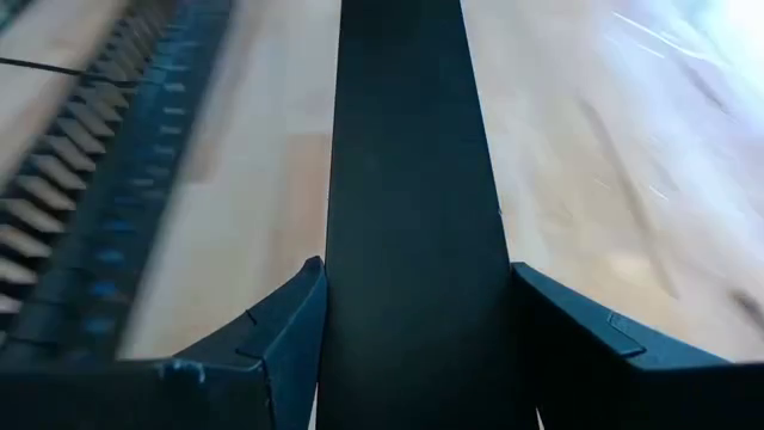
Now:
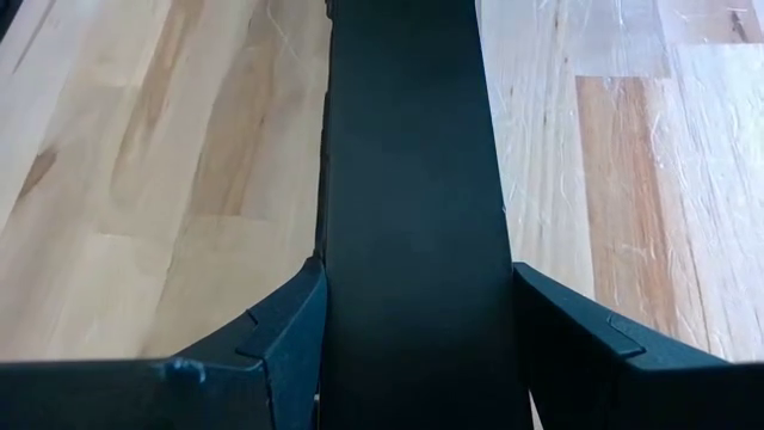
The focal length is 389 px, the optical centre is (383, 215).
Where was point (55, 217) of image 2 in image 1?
out of view
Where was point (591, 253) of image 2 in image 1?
[257, 259]
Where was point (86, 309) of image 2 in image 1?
out of view
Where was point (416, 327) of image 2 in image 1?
moved
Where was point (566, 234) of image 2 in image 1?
[241, 247]
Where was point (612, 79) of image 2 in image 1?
[312, 133]
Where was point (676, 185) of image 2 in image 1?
hidden
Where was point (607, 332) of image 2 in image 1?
on the gripper
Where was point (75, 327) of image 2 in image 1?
out of view
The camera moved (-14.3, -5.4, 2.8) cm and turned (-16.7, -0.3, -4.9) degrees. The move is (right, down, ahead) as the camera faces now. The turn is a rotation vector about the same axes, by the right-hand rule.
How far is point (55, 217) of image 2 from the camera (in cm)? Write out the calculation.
In image 1: out of view, so can't triangulate
Depth by eye ≈ 18.0 cm
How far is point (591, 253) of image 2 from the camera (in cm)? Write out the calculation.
In image 1: (257, 259)
Lens distortion: small
Without the rotation = (257, 259) rotated by (16.7, 0.3, 4.9) degrees = (259, 134)
Shift in x = 259 - 591 = -332 px
Pixels from centre = 259 - 383 = -124 px
Depth = (focal length × move right - pixels from centre × move ahead) / shift = (389 × (-14.3) - (-124) × 2.8) / (-332) = (-5562.7 - (-347.2)) / (-332) = -5215.5 / (-332) = 15.7 cm
